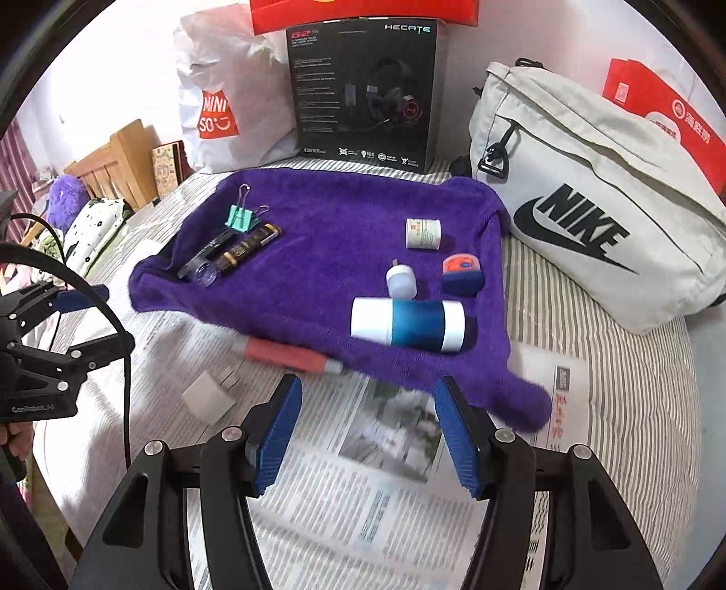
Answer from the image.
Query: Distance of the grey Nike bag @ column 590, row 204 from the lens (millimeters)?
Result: 186 mm
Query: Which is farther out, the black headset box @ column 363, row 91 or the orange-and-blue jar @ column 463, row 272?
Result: the black headset box
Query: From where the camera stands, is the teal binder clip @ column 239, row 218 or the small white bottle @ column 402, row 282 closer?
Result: the small white bottle
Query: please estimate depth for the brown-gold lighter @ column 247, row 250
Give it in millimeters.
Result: 262 mm
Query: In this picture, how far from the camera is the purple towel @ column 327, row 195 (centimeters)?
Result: 31.6 cm
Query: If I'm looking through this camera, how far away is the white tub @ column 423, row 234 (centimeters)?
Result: 24.9 cm
